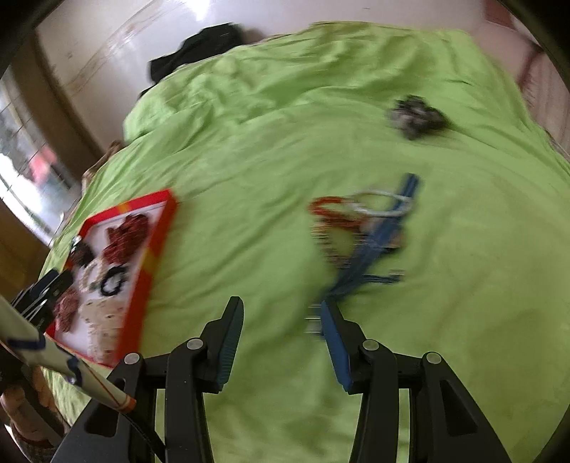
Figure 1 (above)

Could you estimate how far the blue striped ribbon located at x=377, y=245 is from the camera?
180 mm or so.
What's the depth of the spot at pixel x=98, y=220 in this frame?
Maybe 340 mm.
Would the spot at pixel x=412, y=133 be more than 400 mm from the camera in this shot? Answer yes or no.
No
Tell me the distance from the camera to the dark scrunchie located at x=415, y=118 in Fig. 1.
That's 253 mm.
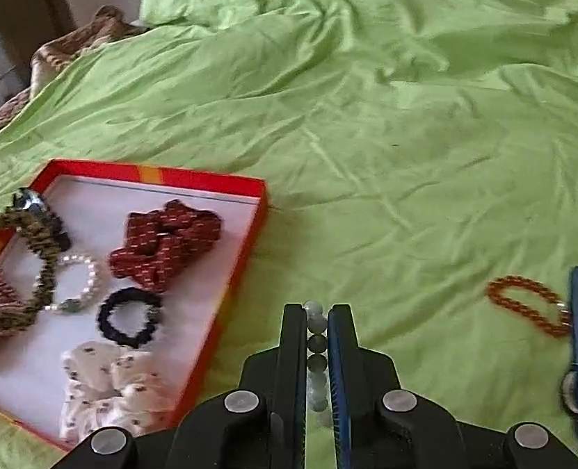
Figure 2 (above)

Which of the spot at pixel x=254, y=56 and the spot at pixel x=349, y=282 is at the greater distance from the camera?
The spot at pixel x=254, y=56.
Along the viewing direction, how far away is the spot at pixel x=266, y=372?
That's 96 mm.
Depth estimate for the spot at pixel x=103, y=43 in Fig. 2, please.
The spot at pixel x=103, y=43 in Fig. 2 sits about 676 mm away.
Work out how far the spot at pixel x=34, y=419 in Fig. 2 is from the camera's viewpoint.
The depth is 264 mm.
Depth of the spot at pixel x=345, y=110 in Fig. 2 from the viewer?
That's 475 mm.
